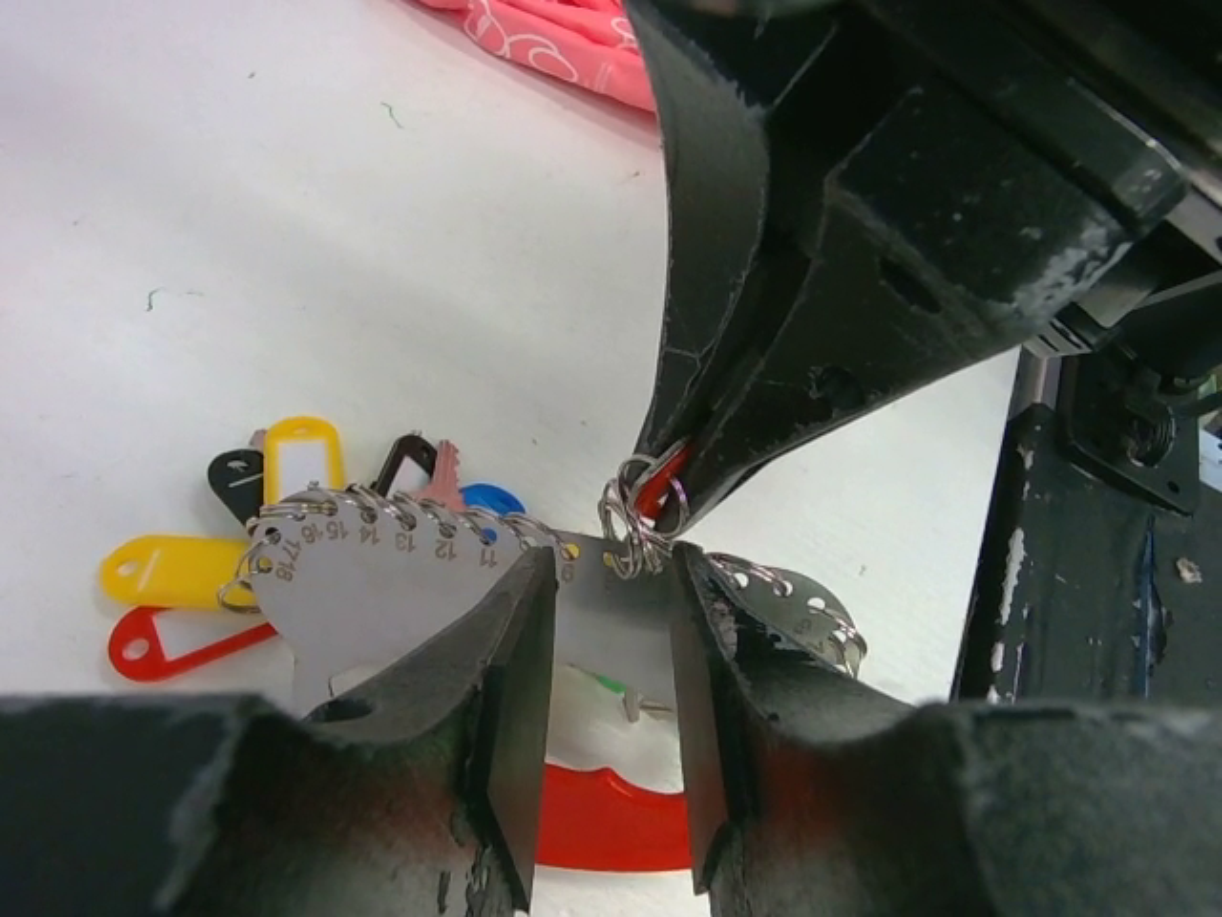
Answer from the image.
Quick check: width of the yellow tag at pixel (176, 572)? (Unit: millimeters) I'd estimate 19 mm.
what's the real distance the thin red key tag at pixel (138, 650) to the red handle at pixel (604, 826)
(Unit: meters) Close to 0.131 m.
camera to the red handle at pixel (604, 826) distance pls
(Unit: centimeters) It's roughly 18.4 cm from the lens.
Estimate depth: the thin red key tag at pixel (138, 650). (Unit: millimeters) About 195 mm.
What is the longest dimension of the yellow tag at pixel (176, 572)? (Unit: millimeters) Roughly 34 mm at its longest.
